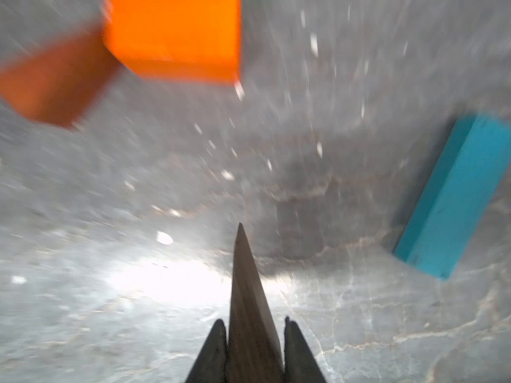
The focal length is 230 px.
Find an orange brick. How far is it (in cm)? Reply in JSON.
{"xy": [169, 38], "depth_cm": 10.7}
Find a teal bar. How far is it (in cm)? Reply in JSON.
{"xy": [483, 140], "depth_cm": 13.0}
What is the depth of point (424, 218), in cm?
13.7
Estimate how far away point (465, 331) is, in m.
0.159
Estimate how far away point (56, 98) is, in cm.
11.2
